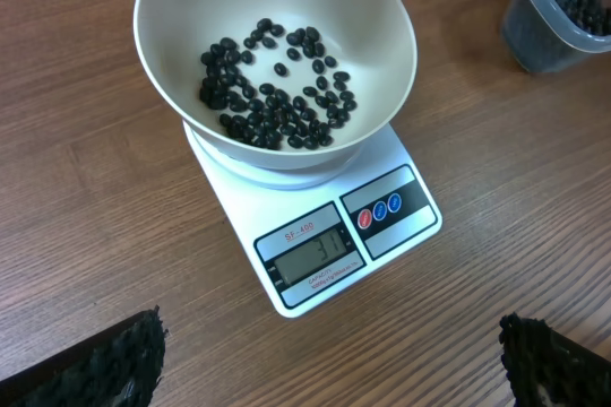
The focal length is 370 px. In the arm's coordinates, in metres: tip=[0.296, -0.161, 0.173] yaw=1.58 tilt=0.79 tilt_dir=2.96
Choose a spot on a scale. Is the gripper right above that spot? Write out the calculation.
Scale: at (327, 219)
Going straight down, the gripper lands at: (292, 327)
Offset right in the picture ≈ 0.020 m
Offset up in the picture ≈ 0.077 m
Picture right, in the arm's axes = (cos(yaw), sin(yaw)) = (cos(1.58), sin(1.58)) = (-0.009, 1.000)
Picture up, in the arm's axes = (-sin(yaw), cos(yaw)) = (-1.000, -0.009)
Move = offset right · picture right + offset up · picture up = 0.020 · (-0.009, 1.000) + 0.077 · (-1.000, -0.009) = (-0.077, 0.019) m
New position = tip + move = (0.296, -0.161) + (-0.077, 0.019) = (0.219, -0.142) m
Length of the move = √((-0.077)² + 0.019²) = 0.079 m
Lined up (within 0.02 m)? 0.079 ≥ 0.02, so no
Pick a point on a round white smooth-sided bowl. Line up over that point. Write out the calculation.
Round white smooth-sided bowl: at (362, 26)
Going straight down, the gripper lands at: (292, 327)
Offset right in the picture ≈ 0.036 m
Offset up in the picture ≈ 0.217 m
Picture right, in the arm's axes = (cos(yaw), sin(yaw)) = (cos(1.58), sin(1.58)) = (-0.009, 1.000)
Picture up, in the arm's axes = (-sin(yaw), cos(yaw)) = (-1.000, -0.009)
Move = offset right · picture right + offset up · picture up = 0.036 · (-0.009, 1.000) + 0.217 · (-1.000, -0.009) = (-0.217, 0.034) m
New position = tip + move = (0.296, -0.161) + (-0.217, 0.034) = (0.079, -0.127) m
Length of the move = √((-0.217)² + 0.034²) = 0.220 m
Lined up already (within 0.02 m)? 0.220 ≥ 0.02, so no
